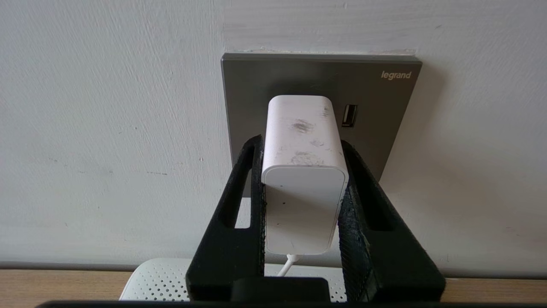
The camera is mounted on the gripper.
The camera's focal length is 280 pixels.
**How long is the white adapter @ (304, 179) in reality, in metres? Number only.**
0.071

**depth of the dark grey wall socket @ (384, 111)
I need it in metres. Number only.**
0.131

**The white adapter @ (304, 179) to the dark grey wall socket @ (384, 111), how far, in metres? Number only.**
0.061

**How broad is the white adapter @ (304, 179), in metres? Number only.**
0.030

